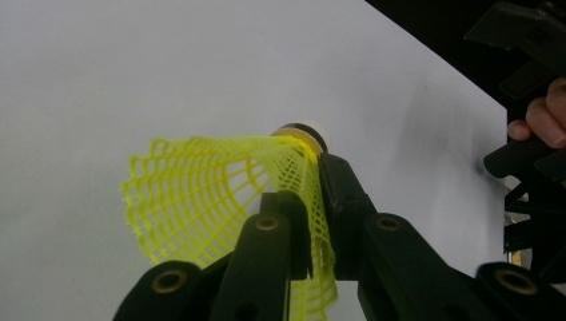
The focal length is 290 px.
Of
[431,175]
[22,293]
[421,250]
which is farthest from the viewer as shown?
[431,175]

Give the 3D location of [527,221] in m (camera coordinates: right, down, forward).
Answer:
(1.033, 0.257, 1.215)

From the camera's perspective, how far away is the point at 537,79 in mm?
199

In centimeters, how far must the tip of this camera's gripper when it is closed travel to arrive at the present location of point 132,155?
9.9

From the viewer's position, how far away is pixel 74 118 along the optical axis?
15.1 centimetres

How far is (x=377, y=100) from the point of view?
263 mm

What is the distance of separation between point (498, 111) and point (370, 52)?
0.184 metres

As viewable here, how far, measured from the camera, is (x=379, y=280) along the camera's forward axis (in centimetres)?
6.6

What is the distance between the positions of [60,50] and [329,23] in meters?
0.232

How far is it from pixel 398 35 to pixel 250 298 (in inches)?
14.42

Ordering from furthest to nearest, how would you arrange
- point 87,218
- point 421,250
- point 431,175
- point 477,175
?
point 477,175, point 431,175, point 87,218, point 421,250

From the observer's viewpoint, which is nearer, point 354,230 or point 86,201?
point 354,230

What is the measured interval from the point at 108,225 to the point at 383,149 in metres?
0.195

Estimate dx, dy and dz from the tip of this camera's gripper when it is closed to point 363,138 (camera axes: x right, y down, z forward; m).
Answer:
(0.054, -0.025, 0.118)

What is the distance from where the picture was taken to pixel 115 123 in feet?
0.520

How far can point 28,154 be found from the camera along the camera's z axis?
0.442 feet

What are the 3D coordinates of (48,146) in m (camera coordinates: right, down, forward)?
(-0.114, -0.007, 0.140)

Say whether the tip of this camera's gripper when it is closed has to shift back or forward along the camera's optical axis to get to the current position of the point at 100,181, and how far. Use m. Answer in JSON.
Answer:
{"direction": "forward", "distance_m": 0.028}

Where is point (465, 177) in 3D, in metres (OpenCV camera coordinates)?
(0.163, 0.015, 0.258)

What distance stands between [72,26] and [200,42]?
3.08 inches

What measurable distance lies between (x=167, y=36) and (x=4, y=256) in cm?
15.7

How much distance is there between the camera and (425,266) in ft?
0.183

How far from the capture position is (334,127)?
225 millimetres

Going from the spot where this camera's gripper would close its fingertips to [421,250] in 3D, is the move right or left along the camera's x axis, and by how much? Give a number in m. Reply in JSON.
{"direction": "right", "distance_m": 0.019}

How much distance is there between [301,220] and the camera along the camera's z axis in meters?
0.082

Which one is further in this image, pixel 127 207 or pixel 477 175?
pixel 477 175

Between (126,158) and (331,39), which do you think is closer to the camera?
(126,158)
